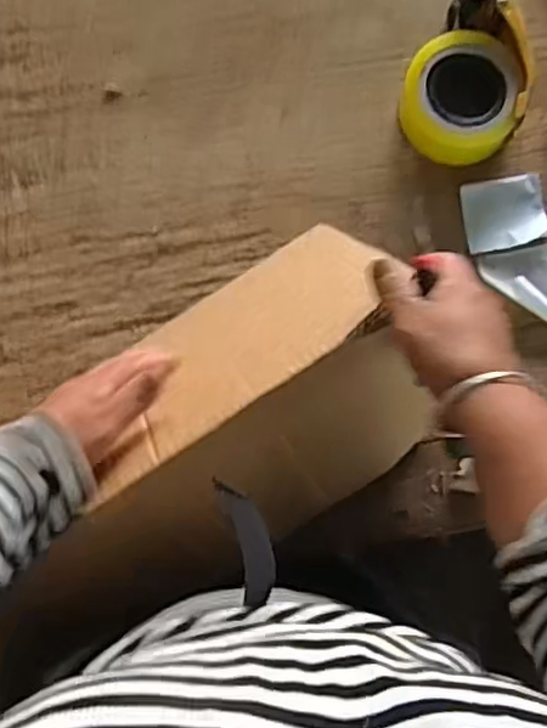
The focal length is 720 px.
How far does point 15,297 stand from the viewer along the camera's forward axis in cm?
68.3

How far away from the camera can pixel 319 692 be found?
235 mm

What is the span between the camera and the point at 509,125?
631 mm

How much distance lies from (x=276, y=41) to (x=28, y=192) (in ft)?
0.908

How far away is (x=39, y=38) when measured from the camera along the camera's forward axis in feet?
2.276

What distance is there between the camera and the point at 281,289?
1.888ft

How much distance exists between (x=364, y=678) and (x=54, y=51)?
0.654m

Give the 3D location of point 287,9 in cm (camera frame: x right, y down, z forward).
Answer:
(1.3, -34.0, 68.2)

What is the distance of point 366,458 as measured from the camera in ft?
2.080

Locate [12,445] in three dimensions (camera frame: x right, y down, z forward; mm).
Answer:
(-163, 51, 451)

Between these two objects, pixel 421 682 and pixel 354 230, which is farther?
pixel 354 230

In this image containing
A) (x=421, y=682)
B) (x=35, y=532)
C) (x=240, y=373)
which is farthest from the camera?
(x=240, y=373)

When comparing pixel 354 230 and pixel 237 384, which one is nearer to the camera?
pixel 237 384

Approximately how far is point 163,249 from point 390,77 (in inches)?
10.65

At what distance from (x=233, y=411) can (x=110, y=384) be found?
9.0 centimetres

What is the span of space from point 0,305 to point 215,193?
230 millimetres

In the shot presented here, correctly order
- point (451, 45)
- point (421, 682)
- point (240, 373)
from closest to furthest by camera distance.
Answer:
point (421, 682)
point (240, 373)
point (451, 45)

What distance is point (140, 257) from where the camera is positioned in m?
0.683

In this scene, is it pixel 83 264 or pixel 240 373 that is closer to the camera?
pixel 240 373

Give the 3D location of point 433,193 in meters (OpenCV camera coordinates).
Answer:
(0.150, -0.160, 0.669)

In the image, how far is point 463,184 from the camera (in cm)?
68.0

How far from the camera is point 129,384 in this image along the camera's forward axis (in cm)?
49.6

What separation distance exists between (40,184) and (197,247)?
161 millimetres
